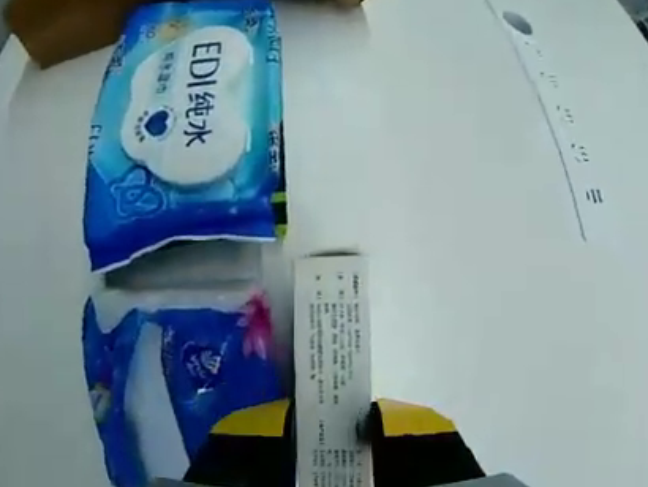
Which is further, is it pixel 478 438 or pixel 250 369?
pixel 478 438

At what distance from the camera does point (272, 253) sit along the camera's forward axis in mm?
183

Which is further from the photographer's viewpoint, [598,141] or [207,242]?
[598,141]

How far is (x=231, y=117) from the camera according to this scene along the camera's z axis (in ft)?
0.524

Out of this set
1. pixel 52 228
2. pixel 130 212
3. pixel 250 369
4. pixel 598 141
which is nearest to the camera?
pixel 250 369

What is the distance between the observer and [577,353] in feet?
0.628

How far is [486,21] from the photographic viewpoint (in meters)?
0.258

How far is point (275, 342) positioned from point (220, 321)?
53 millimetres

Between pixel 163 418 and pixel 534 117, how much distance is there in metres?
0.328

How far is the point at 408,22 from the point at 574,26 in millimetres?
321

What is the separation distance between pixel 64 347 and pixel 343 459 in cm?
18.0

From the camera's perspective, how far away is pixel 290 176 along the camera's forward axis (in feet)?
0.635

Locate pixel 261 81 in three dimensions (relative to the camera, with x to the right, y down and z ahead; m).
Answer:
(-0.035, -0.089, 0.166)

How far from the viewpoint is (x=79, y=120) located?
186 mm

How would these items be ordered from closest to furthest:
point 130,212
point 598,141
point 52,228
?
point 130,212 < point 52,228 < point 598,141

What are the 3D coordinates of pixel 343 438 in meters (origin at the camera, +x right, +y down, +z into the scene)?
(0.006, 0.063, 0.095)

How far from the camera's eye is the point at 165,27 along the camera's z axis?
0.170 m

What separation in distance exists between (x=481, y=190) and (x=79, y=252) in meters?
0.266

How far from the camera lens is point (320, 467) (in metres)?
0.090

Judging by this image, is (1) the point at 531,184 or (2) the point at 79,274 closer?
(2) the point at 79,274

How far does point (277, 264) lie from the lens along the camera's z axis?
0.181 m

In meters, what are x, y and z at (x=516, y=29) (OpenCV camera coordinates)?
(0.207, -0.239, 0.264)
